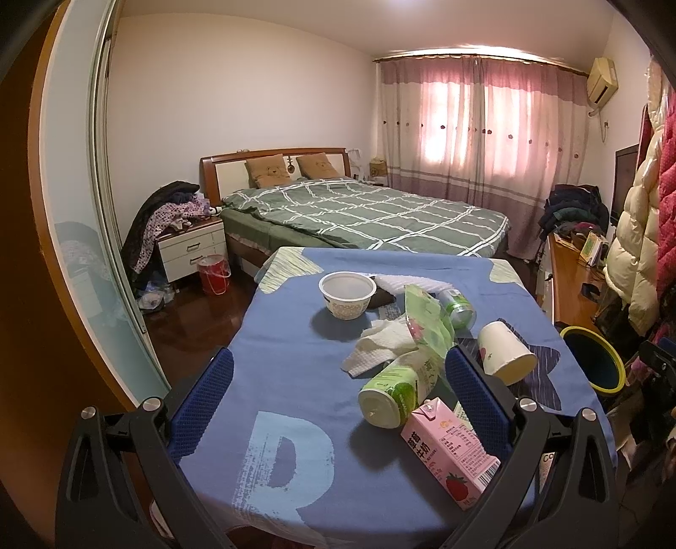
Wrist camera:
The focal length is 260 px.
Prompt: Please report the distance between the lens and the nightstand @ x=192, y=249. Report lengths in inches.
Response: 72.1

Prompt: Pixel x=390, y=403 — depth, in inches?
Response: 8.9

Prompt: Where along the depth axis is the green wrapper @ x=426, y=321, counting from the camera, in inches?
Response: 12.0

